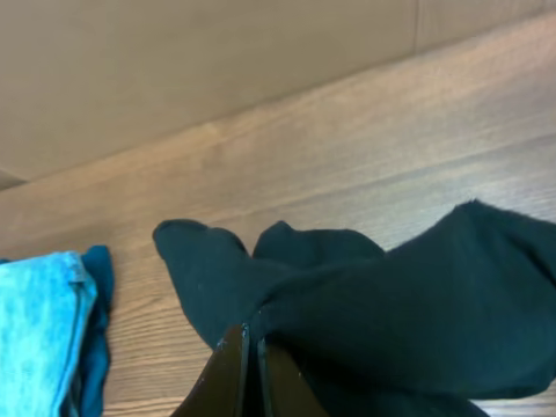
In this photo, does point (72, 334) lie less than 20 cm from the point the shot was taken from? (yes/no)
No
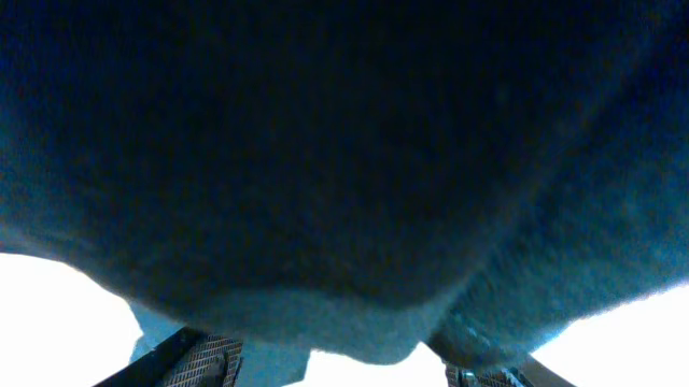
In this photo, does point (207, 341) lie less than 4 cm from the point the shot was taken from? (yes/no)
No
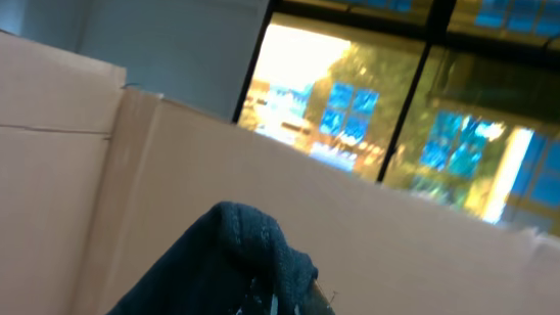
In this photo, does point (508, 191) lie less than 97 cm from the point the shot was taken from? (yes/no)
No
